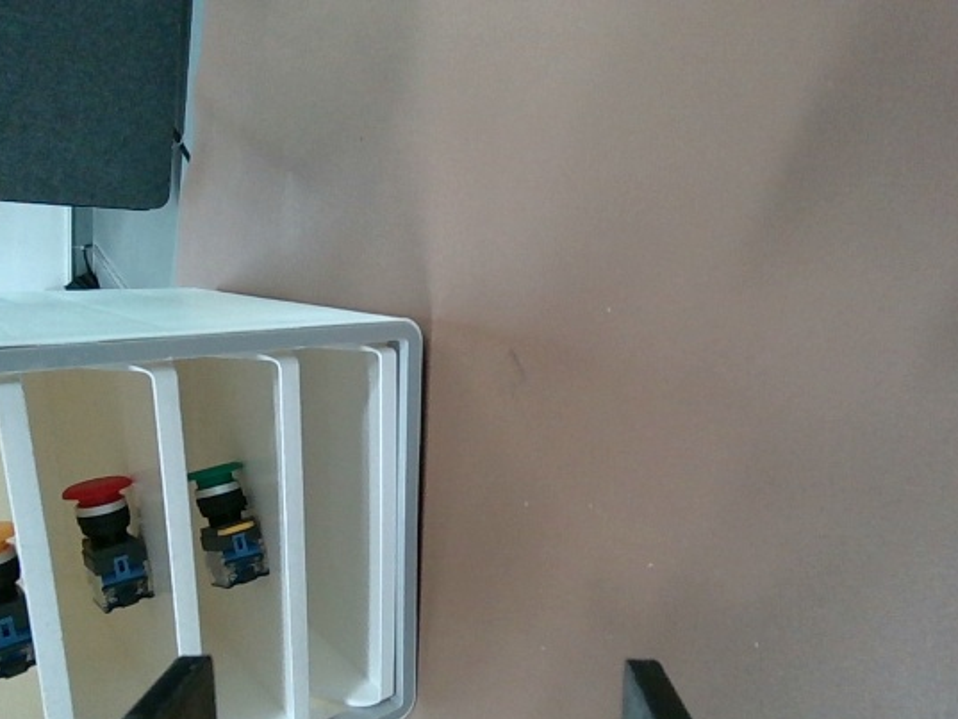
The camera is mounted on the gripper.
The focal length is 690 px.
If this photo were cut into a left photo and a right photo, which one, left or right, would the red-capped switch at pixel (104, 536) mostly be missing from?
right
In which direction, right or left, would the green-capped switch at pixel (225, 520) travel across the frame if it were brought toward the middle?
right
Relative to the red-capped switch at pixel (104, 536), does the gripper go away from or toward it when sliding slightly left in the camera's view?
toward
